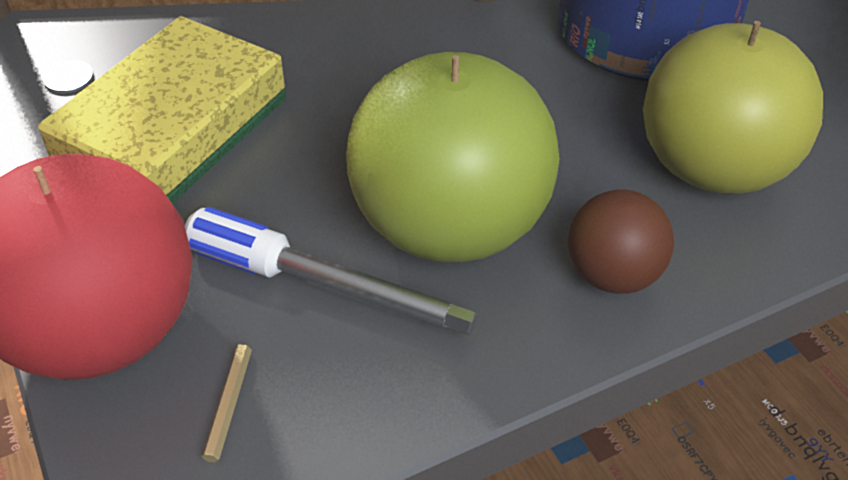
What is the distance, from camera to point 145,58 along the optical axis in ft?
1.447

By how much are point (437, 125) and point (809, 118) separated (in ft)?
0.493

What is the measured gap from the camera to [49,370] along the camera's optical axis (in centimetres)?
32.5

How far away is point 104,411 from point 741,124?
25.8 cm

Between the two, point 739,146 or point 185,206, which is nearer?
point 739,146

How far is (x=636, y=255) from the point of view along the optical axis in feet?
1.170

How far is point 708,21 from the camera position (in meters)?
0.444

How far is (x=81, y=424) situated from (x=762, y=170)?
0.272 m

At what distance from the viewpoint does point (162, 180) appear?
1.321ft

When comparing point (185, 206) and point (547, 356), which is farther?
point (185, 206)

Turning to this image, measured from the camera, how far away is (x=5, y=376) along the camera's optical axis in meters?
1.194

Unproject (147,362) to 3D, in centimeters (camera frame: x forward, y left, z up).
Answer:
(36.2, 10.2, -4.5)

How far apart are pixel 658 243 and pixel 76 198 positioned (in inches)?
7.97

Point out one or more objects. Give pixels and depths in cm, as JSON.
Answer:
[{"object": "sponge", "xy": [171, 105], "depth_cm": 41.9}]

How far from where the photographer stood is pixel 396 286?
14.50 inches

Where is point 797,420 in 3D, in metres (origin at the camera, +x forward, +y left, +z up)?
(1.156, -0.439, -0.212)

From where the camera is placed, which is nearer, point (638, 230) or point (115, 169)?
point (115, 169)

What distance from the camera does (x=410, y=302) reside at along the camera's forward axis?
36.4 cm
